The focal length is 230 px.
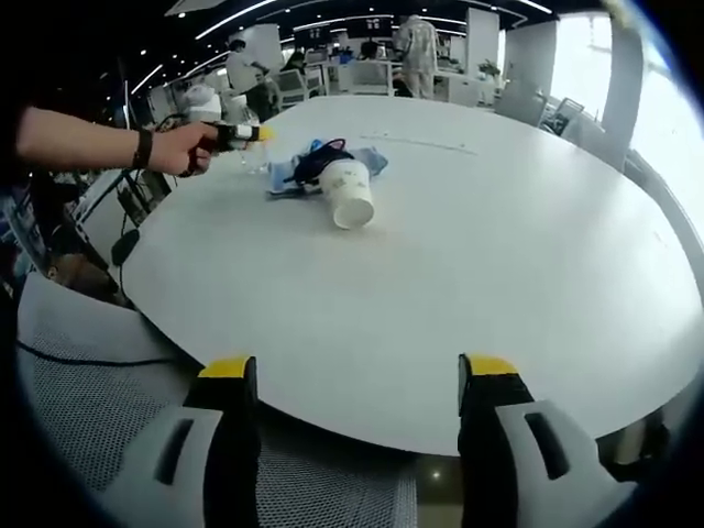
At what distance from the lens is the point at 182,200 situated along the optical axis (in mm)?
420

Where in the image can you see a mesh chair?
(99,418)

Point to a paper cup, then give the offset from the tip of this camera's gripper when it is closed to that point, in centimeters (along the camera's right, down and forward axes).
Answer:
[352,196], offset (-1.5, -13.2, 14.3)

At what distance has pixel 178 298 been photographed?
0.25 m

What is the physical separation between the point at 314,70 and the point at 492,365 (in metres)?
3.99

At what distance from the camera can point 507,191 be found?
35.2 cm

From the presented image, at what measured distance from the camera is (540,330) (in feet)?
0.62

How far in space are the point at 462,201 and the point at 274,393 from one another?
1.183 feet

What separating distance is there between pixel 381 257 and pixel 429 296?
0.241 ft

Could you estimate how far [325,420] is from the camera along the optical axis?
16.2cm

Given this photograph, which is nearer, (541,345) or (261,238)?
(541,345)

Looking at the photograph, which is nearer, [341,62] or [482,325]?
[482,325]

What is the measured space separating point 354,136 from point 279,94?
8.832 ft

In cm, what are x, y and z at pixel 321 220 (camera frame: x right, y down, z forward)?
(-4.8, -5.6, 32.2)

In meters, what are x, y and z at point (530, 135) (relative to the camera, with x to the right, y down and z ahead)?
(0.673, -0.479, 0.607)

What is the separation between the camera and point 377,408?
16.8cm

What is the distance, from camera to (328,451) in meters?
0.14

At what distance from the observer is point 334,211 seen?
28.3 cm

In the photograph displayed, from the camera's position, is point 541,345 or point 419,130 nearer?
point 541,345
